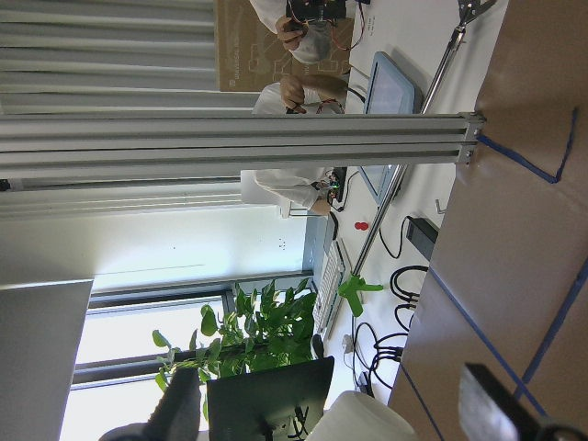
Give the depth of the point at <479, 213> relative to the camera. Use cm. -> 58.6 cm
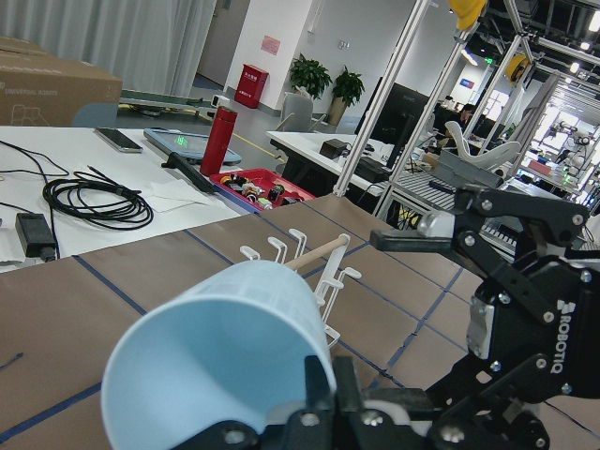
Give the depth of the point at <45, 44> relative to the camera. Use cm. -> 334.9 cm
